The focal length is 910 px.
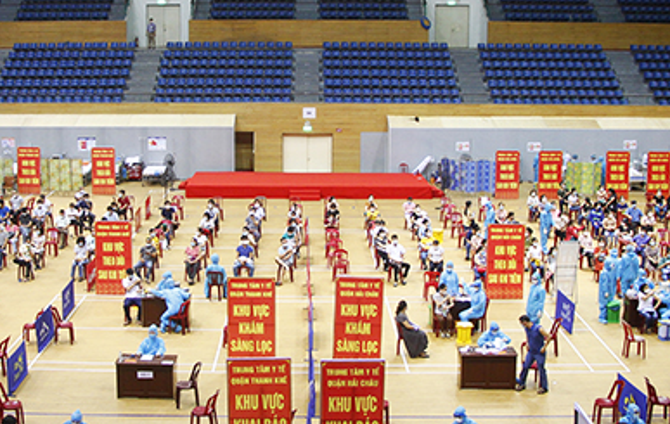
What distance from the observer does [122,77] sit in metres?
44.8

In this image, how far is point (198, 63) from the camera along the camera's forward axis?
150ft

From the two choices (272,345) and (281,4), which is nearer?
(272,345)

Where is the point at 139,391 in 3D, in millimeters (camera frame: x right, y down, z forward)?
(-3697, 3401, 17116)

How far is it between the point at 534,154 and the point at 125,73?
20.2m

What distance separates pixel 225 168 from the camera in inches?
1652

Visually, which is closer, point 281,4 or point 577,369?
point 577,369

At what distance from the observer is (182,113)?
4314 cm

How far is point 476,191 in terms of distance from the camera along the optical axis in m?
40.6

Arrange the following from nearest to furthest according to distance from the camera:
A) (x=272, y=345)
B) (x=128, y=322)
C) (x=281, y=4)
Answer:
(x=272, y=345) < (x=128, y=322) < (x=281, y=4)

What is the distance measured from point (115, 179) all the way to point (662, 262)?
21.4 meters

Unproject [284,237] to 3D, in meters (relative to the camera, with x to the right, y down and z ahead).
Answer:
(-1.48, 0.76, 26.78)

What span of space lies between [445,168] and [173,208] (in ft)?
42.6

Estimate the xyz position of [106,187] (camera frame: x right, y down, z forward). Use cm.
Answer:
(-936, -99, 3703)

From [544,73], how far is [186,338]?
30.5 metres

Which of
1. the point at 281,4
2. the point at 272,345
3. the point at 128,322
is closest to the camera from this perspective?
the point at 272,345

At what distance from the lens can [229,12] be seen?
4933 centimetres

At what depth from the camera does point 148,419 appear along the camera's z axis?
53.2ft

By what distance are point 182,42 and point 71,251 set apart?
22959 mm

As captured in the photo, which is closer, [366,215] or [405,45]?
[366,215]

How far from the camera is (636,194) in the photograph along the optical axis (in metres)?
40.7

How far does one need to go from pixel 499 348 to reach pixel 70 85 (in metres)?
32.2

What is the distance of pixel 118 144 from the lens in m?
41.8
